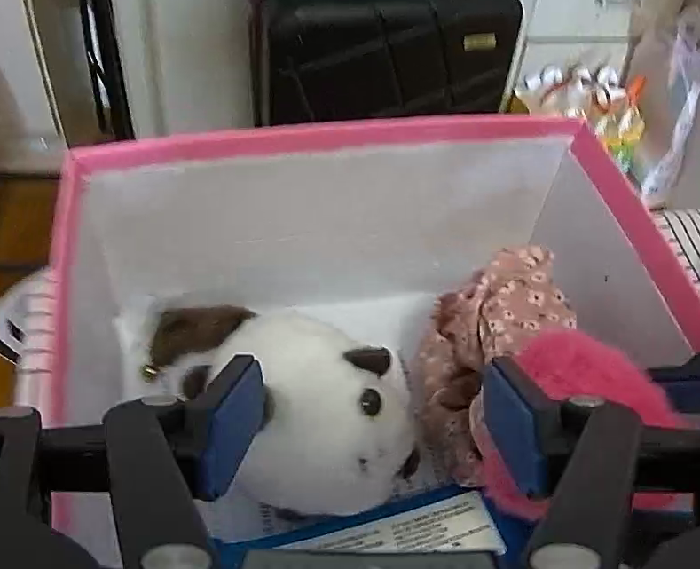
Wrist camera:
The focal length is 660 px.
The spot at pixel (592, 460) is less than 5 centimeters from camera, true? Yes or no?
no
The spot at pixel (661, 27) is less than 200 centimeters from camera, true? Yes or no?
yes
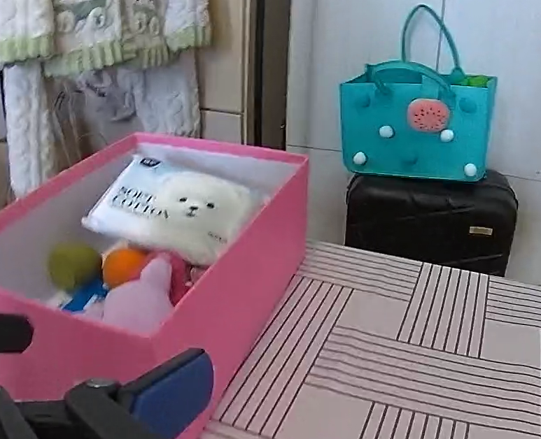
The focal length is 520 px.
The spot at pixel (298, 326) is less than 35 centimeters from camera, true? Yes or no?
no
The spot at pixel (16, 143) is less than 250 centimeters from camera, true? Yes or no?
yes
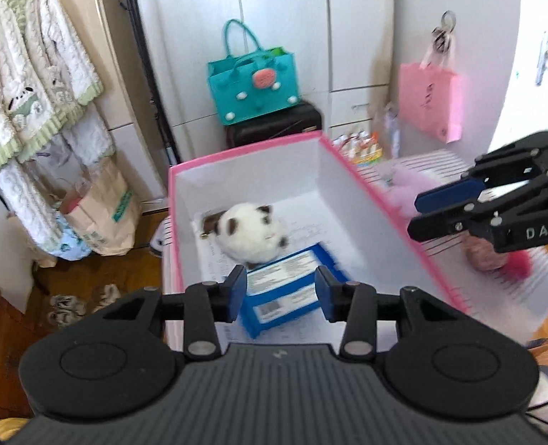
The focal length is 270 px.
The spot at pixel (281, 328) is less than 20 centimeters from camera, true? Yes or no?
no
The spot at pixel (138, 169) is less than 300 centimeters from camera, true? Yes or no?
yes
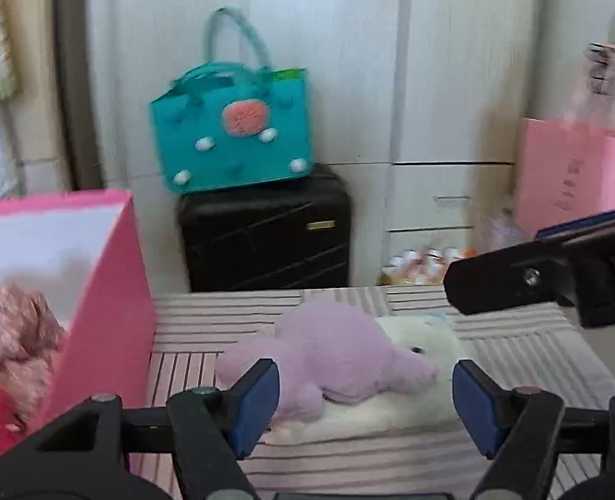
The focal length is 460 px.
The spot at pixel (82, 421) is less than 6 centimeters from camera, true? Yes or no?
no
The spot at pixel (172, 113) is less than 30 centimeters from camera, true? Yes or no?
no
